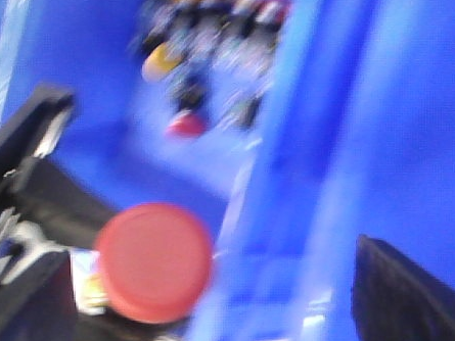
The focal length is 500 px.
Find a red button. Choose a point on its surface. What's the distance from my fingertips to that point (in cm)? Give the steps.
Where the fingertips would meet: at (213, 281), depth ≈ 11.7 cm
Red button: at (152, 247), depth ≈ 14.6 cm
Ahead = object depth - fingertip depth = 14.6 - 11.7 = 2.9 cm
Right of the fingertips ≈ -1.8 cm
Down from the fingertips ≈ -0.2 cm
Total distance = √(ahead² + right² + down²) = √(2.9² + (-1.8)² + (-0.2)²) = 3.4 cm
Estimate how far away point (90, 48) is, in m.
0.582
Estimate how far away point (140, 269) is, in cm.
14.3
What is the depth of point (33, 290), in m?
0.093
